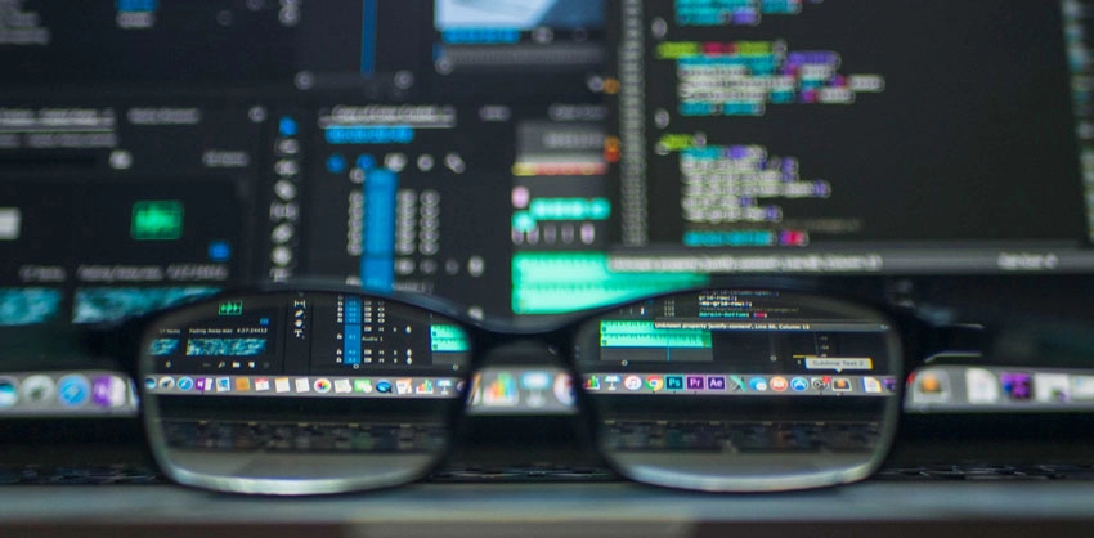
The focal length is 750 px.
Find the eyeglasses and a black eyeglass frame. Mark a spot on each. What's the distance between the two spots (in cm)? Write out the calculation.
Eyeglasses: pixel (611, 358), depth ≈ 12.4 cm
Black eyeglass frame: pixel (555, 344), depth ≈ 12.1 cm
Difference across the image ≈ 1.0 cm
Depth difference = 12.4 - 12.1 = 0.3 cm
Total distance = √(difference across the image² + depth difference²) = √(1.0² + 0.3²) = 1.0 cm
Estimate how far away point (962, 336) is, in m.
0.118
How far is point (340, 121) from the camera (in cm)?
15.6
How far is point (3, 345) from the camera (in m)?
0.145
